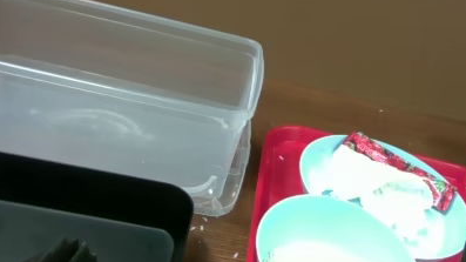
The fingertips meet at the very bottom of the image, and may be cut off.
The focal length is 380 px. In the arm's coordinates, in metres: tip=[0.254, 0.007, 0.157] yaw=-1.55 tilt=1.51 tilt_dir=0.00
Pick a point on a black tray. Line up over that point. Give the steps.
Black tray: pixel (20, 239)
Spot straight below the gripper: below the image
Offset right in the image ≈ -0.143 m
Offset up in the image ≈ 0.124 m
Image right, in the arm's axes = (cos(yaw), sin(yaw)) = (cos(-1.55), sin(-1.55)) = (0.021, -1.000)
Image up, in the arm's axes = (-sin(yaw), cos(yaw)) = (1.000, 0.021)
Move = offset right × image right + offset up × image up = -0.143 × (0.021, -1.000) + 0.124 × (1.000, 0.021) = (0.121, 0.146) m
Goal = tip + move = (0.254, 0.007) + (0.121, 0.146) = (0.375, 0.153) m
Distance to move = √(0.121² + 0.146²) = 0.190 m
Lined up before moving (within 0.02 m)? 0.190 ≥ 0.02, so no
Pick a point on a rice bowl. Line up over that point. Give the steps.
Rice bowl: pixel (289, 227)
Spot straight below the gripper: below the image
Offset right in the image ≈ 0.046 m
Offset up in the image ≈ 0.157 m
Image right, in the arm's axes = (cos(yaw), sin(yaw)) = (cos(-1.55), sin(-1.55)) = (0.021, -1.000)
Image up, in the arm's axes = (-sin(yaw), cos(yaw)) = (1.000, 0.021)
Move = offset right × image right + offset up × image up = 0.046 × (0.021, -1.000) + 0.157 × (1.000, 0.021) = (0.158, -0.043) m
Goal = tip + move = (0.254, 0.007) + (0.158, -0.043) = (0.412, -0.036) m
Distance to move = √(0.158² + (-0.043)²) = 0.164 m
Lined up before moving (within 0.02 m)? 0.164 ≥ 0.02, so no
